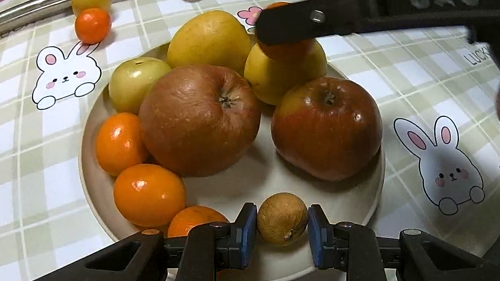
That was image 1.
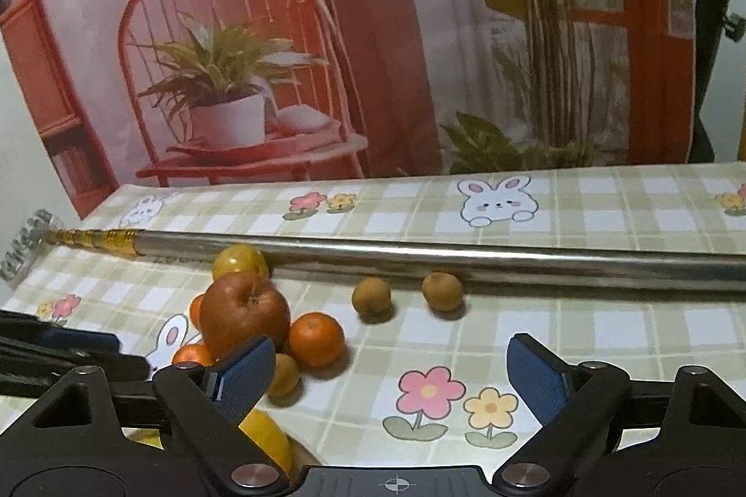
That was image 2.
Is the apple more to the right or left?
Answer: Left.
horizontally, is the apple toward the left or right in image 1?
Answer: Right.
